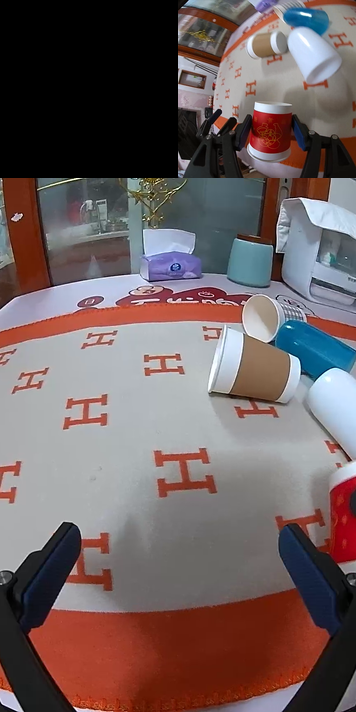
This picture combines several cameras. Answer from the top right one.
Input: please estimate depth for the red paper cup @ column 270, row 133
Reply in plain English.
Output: It's roughly 8.5cm from the lens.
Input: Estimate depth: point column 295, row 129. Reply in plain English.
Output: It's 9.1cm away.
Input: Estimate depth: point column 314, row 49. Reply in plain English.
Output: About 8.4cm from the camera.
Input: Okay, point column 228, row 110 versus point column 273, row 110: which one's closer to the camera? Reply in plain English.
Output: Point column 273, row 110, by the look of it.
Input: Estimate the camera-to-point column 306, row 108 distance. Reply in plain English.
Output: Roughly 13.1cm.
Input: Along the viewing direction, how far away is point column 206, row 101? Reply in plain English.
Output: I'd say 132.3cm.
